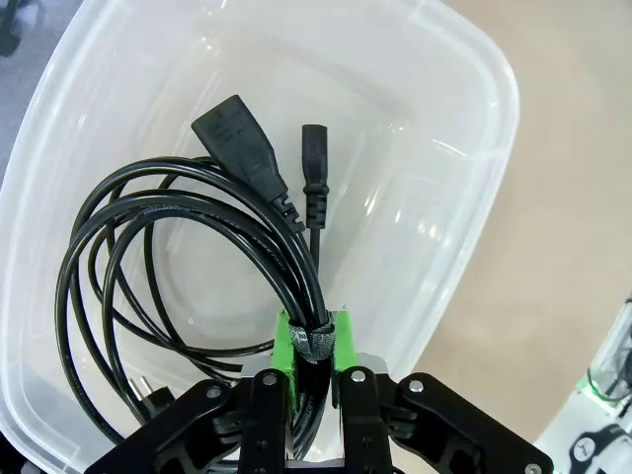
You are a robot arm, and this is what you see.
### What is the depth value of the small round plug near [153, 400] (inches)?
8.6 inches, roughly.

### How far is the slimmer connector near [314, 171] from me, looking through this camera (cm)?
Depth: 21.0 centimetres.

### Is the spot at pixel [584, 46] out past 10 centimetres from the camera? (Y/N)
Y

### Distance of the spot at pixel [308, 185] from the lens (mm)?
214 millimetres from the camera.

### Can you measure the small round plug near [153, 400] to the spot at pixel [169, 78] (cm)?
Approximately 22.3 centimetres.

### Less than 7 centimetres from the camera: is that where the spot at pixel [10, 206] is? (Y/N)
N

